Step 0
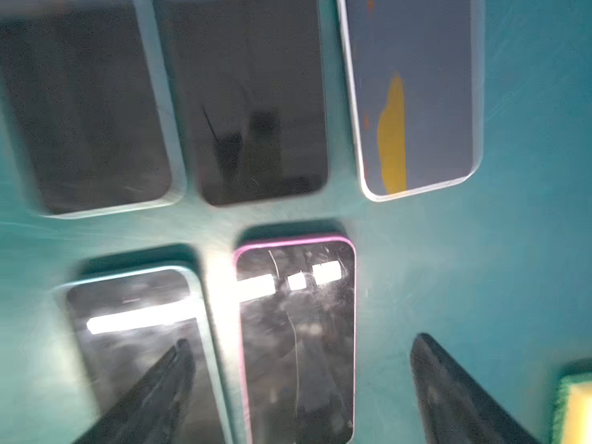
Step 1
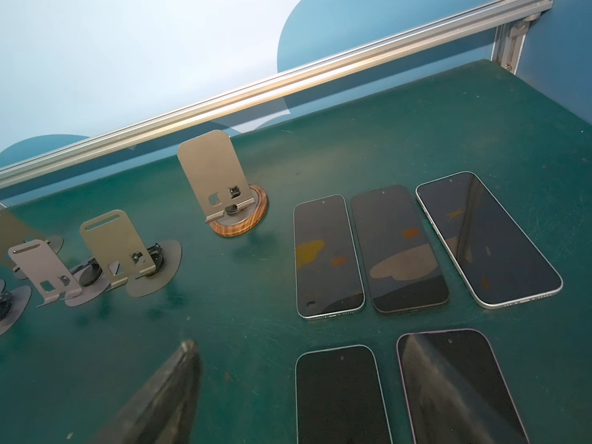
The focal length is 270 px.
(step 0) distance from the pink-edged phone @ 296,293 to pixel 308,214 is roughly 5 cm
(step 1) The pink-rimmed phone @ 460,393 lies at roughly 7 cm from the camera.
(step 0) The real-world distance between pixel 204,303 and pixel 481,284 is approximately 18 cm.
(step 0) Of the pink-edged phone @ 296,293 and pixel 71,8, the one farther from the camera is the pink-edged phone @ 296,293.
